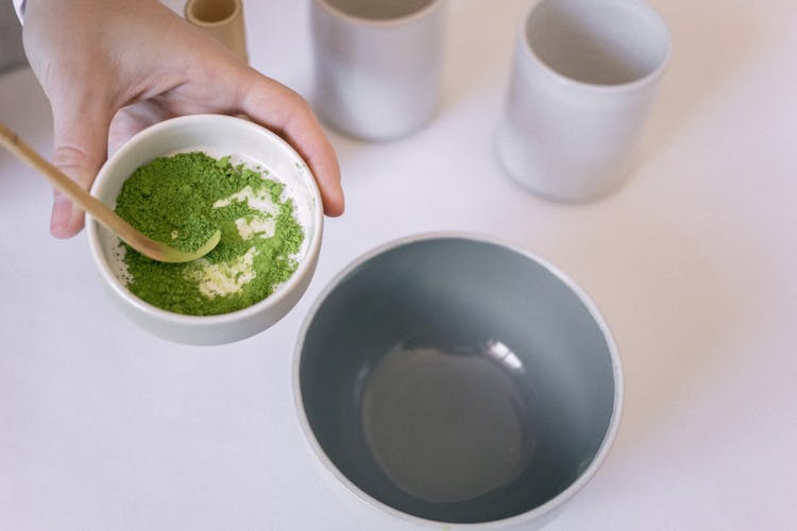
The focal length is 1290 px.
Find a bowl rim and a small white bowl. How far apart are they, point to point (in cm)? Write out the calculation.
Bowl rim: pixel (423, 520), depth ≈ 51.3 cm
Small white bowl: pixel (216, 147), depth ≈ 59.2 cm
Gap across the image ≈ 18.1 cm
Depth gap = 59.2 − 51.3 = 7.9 cm
Total distance = √(gap across the image² + depth gap²) = √(18.1² + 7.9²) = 19.7 cm
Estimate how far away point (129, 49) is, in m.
0.586
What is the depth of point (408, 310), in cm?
63.7
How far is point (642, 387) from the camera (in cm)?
63.2
